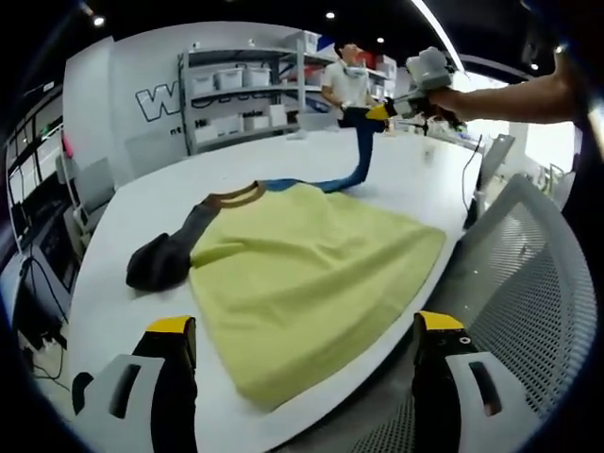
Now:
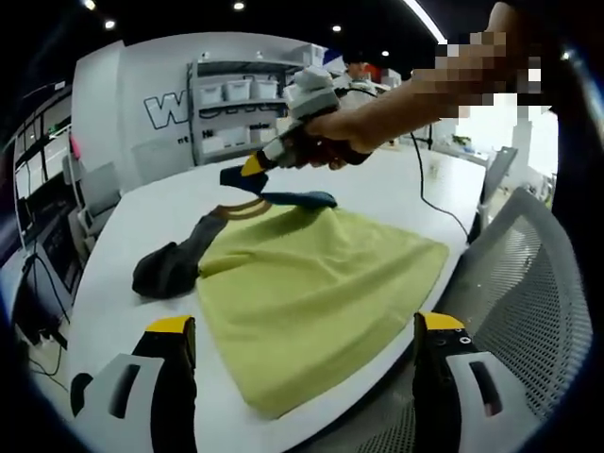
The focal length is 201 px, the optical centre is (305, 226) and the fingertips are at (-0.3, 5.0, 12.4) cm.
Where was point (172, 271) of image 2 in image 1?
[164, 263]
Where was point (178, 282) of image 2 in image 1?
[171, 273]
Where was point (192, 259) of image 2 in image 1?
[184, 249]
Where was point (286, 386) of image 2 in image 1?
[282, 376]
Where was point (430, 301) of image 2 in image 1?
[427, 287]
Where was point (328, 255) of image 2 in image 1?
[322, 241]
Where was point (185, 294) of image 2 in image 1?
[178, 286]
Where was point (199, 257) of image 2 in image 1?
[191, 247]
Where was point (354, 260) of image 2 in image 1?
[348, 245]
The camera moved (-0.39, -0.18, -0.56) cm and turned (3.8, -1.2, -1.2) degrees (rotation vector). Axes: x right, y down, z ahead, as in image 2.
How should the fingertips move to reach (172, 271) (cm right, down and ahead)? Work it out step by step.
In image 1: (164, 263)
Lens distortion: too large to triangulate
Depth by eye: about 22.7 cm
Right of the camera: about -18.3 cm
Down from the camera: about 6.3 cm
Offset = (right, down, depth) - fingertips = (-18.3, 6.3, 22.7) - (-0.3, 5.0, 12.4) = (-18.0, 1.3, 10.3) cm
Between the fingers? no
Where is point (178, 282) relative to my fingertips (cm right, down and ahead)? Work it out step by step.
In image 1: (171, 273)
Lens distortion: too large to triangulate
Depth by eye: about 22.9 cm
Right of the camera: about -17.5 cm
Down from the camera: about 7.8 cm
Offset = (right, down, depth) - fingertips = (-17.5, 7.8, 22.9) - (-0.3, 5.0, 12.4) = (-17.2, 2.8, 10.5) cm
Between the fingers? no
